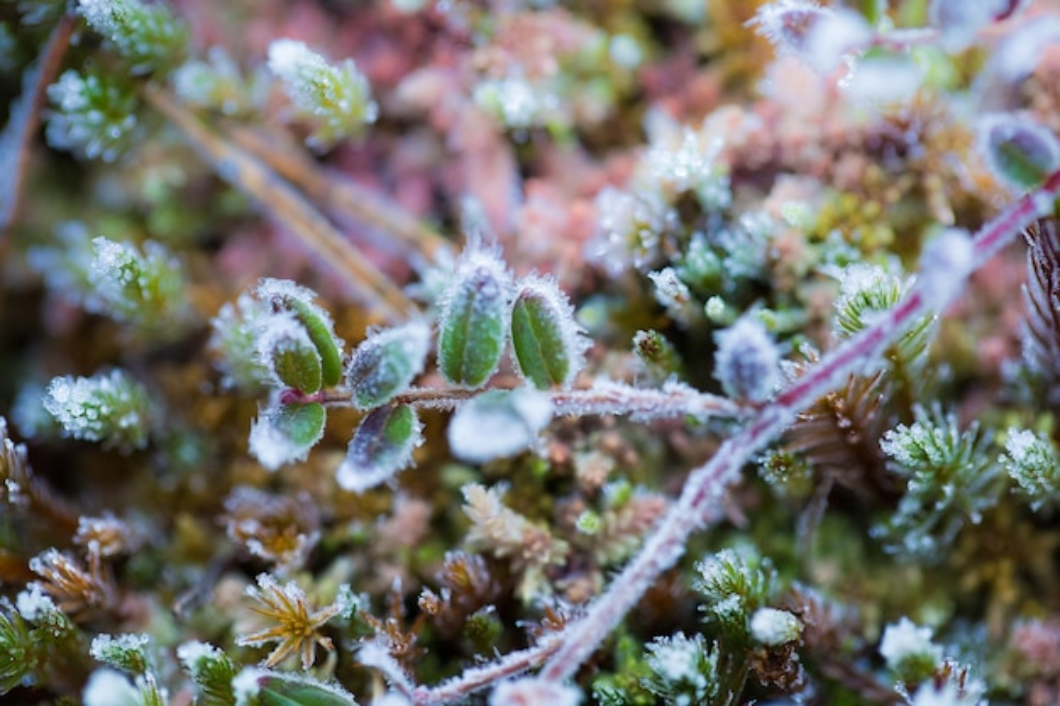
the thin stem located at <564, 400> distance from the brown twig located at <287, 210>	2.6 centimeters
length estimate for the thin stem located at <564, 400>	2.0 centimeters
the frost-covered plant located at <938, 481> depth	7.1 centimeters
